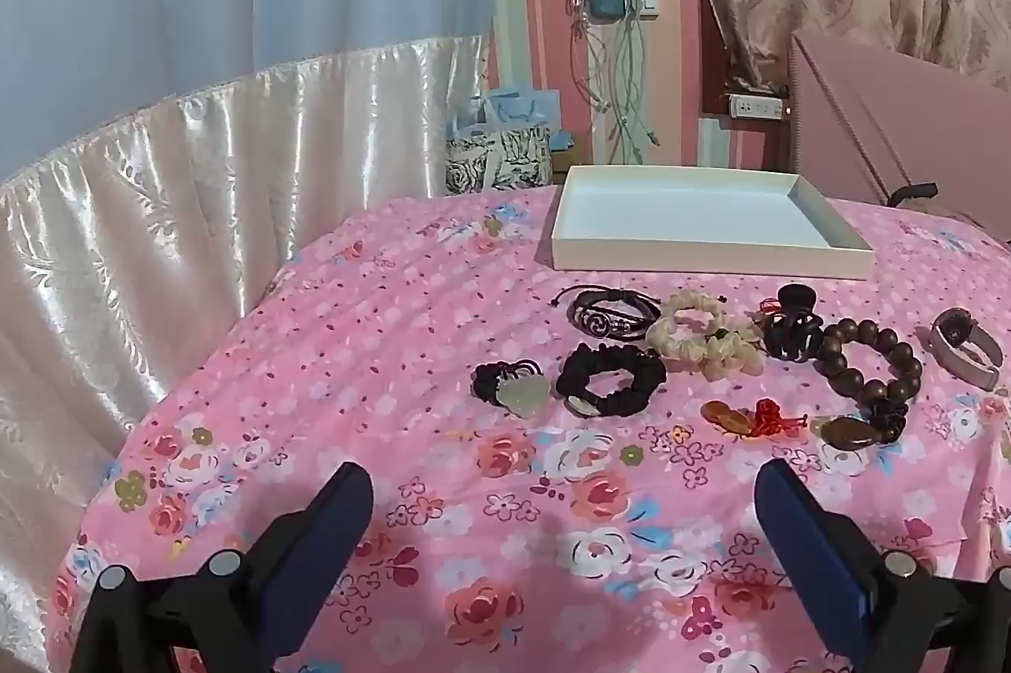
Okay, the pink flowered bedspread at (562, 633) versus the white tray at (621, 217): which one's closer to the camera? Should be the pink flowered bedspread.
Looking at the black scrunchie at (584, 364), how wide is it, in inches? Roughly 2.8 in.
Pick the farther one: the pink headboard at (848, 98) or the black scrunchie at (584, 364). The pink headboard is the more distant one.
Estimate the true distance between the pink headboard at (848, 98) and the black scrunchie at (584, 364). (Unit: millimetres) Close to 1135 mm.
